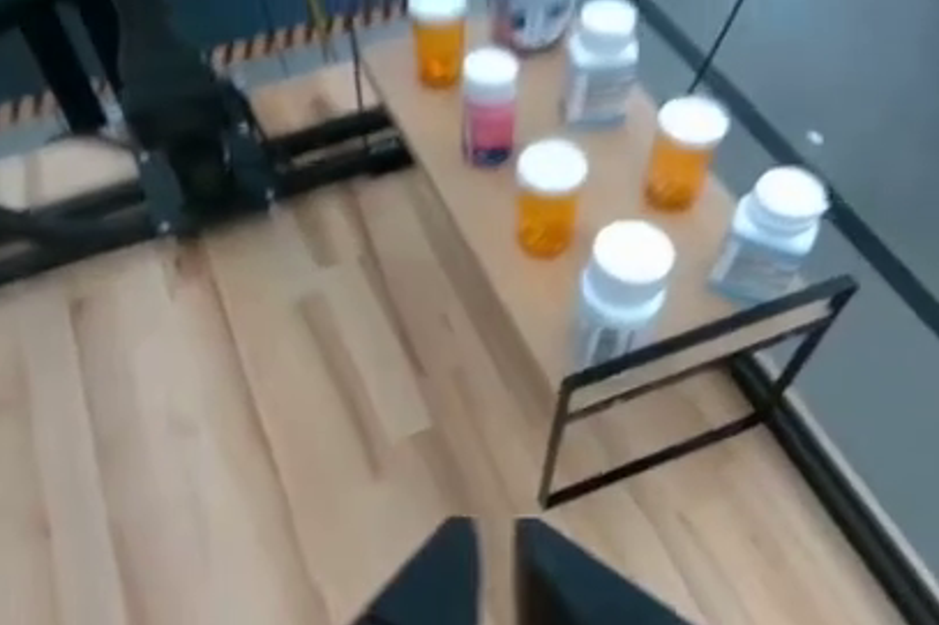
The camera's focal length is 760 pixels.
**Hooking the small orange bottle at (690, 116) and towing it leftward across the picture would take it which way, toward the centre or away from the centre?
A: toward the centre
B: away from the centre**
A

**Pushing the small orange bottle at (690, 116) rightward: does that bring it nearer the image centre?
A: no
B: yes**
A

